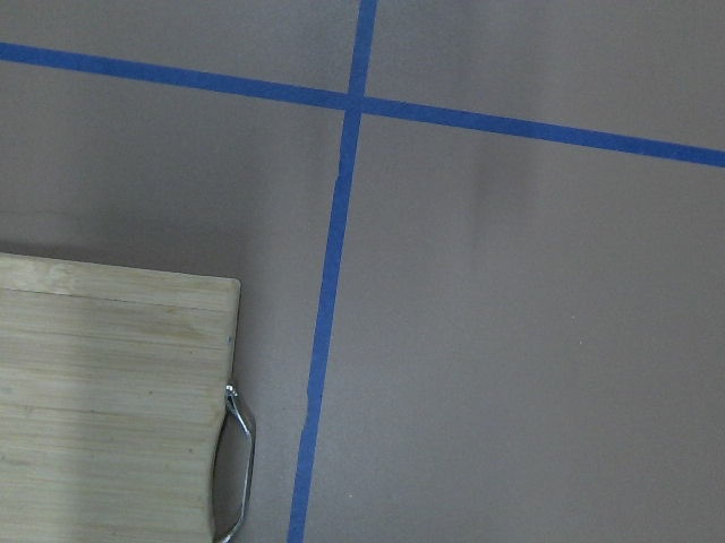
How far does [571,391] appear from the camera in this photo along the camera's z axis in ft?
1.119

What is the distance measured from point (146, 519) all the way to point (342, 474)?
12.0 cm

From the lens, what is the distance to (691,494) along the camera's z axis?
35.1cm

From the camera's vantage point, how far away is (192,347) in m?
0.307

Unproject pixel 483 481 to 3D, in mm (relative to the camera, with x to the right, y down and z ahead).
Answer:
(78, 138, 341)

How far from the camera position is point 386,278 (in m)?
0.329

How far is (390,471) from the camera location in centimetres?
33.7

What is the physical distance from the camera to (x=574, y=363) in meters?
0.340

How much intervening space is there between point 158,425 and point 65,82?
0.212 meters

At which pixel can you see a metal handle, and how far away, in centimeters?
(248,468), 33.0 centimeters

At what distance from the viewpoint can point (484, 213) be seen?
1.083 feet

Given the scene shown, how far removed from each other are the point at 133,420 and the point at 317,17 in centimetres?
26.5

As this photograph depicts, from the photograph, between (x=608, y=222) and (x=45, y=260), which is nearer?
(x=45, y=260)

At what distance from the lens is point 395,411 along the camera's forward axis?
1.098 ft

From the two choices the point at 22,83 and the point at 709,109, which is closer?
the point at 22,83

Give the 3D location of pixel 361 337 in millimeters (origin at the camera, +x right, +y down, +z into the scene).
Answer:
(-1, 43, 331)

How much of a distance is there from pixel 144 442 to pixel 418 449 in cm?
16.8
